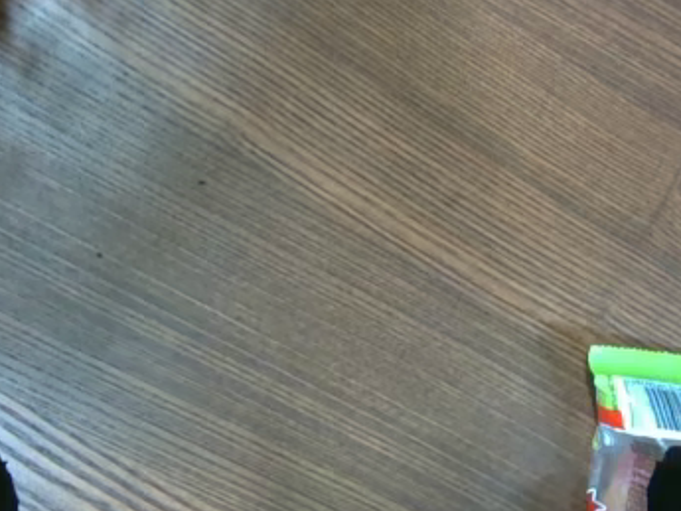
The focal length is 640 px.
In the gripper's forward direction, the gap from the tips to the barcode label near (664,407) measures 0.13 meters.
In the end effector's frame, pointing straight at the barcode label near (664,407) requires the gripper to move down.
